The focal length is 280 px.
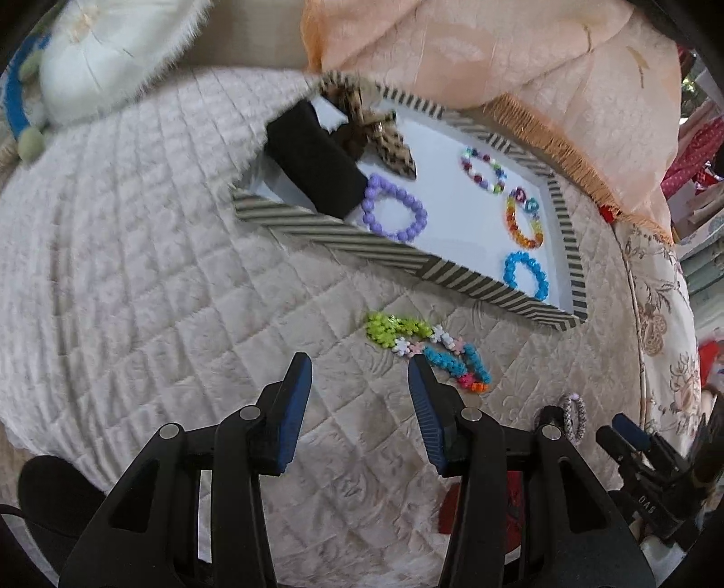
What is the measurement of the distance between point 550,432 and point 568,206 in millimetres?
429

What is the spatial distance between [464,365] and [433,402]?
0.11m

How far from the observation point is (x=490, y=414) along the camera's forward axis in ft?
0.60

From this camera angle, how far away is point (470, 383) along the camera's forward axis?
7.21 inches

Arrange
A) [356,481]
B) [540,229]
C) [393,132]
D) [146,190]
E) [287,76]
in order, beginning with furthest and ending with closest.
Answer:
[287,76] > [540,229] > [393,132] > [146,190] > [356,481]

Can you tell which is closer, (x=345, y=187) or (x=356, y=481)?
(x=356, y=481)

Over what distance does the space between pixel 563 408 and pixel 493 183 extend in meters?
0.26

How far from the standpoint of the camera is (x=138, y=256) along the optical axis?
168mm

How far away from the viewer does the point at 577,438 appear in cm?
18.9

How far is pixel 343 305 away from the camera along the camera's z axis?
19.3cm

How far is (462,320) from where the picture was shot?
21.0cm

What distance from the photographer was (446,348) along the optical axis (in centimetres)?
19.7

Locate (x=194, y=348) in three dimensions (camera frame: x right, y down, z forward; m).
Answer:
(-0.105, 0.033, 0.155)

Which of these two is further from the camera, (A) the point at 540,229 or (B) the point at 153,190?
(A) the point at 540,229

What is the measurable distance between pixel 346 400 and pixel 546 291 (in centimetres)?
22.2

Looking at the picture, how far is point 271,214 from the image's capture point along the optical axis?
18.2cm

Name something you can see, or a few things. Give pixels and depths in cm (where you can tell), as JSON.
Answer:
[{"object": "black pouch", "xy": [317, 163], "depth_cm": 17.8}, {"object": "green-white-blue flower-bead bracelet", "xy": [426, 348]}, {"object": "leopard bow", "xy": [385, 131], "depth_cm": 23.6}, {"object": "striped tray", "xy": [317, 229], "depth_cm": 18.6}]

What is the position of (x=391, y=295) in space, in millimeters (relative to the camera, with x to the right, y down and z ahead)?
(25, -1, 205)
